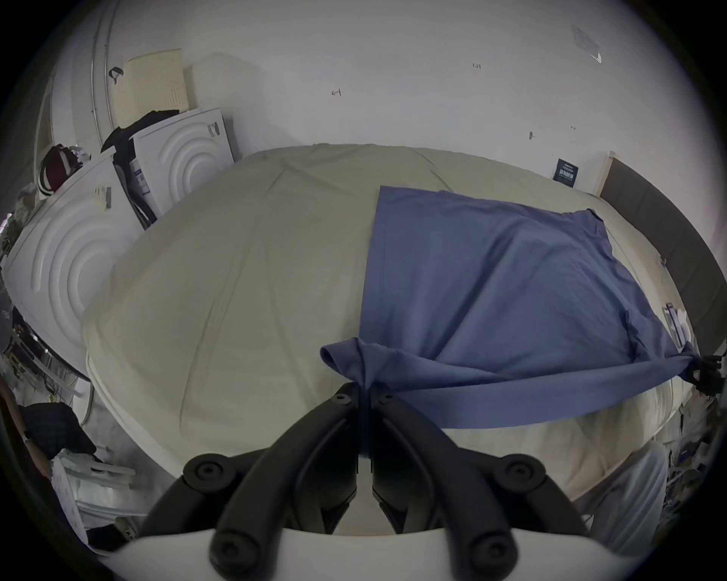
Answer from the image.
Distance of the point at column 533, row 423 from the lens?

Somewhere near 0.13 meters.

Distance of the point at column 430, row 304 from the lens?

Somewhere near 0.23 meters.

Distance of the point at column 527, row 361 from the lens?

Somewhere near 0.18 meters.

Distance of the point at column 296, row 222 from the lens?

Somewhere near 0.36 meters.

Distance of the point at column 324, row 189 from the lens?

Somewhere near 0.45 meters.

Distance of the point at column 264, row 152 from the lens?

Somewhere near 0.82 meters.

